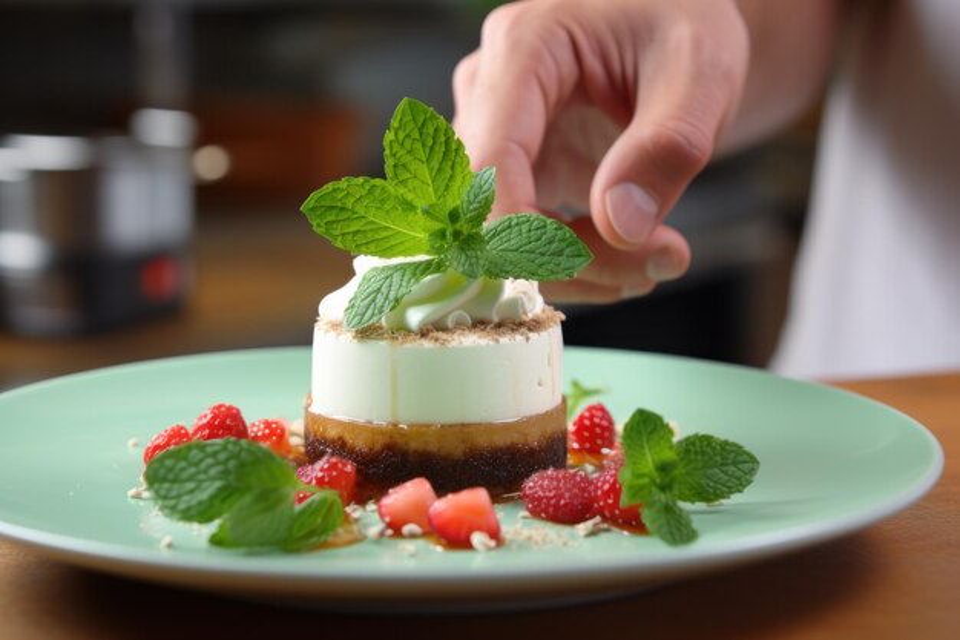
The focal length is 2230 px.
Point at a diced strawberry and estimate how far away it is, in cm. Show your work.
Pixel: (463, 516)
Endpoints: (430, 521), (496, 513)
Apparent size = √((496 − 430)² + (521 − 513)²) = 66 px
Physical size ≈ 1.6 cm
Depth = focal length × physical size / apparent size = 2230 × 1.6 / 66 = 54.1 cm
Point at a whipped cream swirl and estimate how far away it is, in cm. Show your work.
Pixel: (443, 300)
Endpoints: (324, 298), (542, 301)
Apparent size = √((542 − 324)² + (301 − 298)²) = 218 px
Physical size ≈ 6.0 cm
Depth = focal length × physical size / apparent size = 2230 × 6.0 / 218 = 61.4 cm
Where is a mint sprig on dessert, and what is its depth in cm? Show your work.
Pixel: (433, 218)
Endpoints: (310, 197), (589, 252)
Apparent size = √((589 − 310)² + (252 − 197)²) = 284 px
Physical size ≈ 7.7 cm
Depth = focal length × physical size / apparent size = 2230 × 7.7 / 284 = 60.5 cm
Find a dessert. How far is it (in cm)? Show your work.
Pixel: (437, 324)
Endpoints: (419, 103), (453, 490)
Apparent size = √((453 − 419)² + (490 − 103)²) = 388 px
Physical size ≈ 10.7 cm
Depth = focal length × physical size / apparent size = 2230 × 10.7 / 388 = 61.5 cm
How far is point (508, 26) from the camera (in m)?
0.710
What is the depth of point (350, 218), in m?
0.603
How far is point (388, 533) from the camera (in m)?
0.554
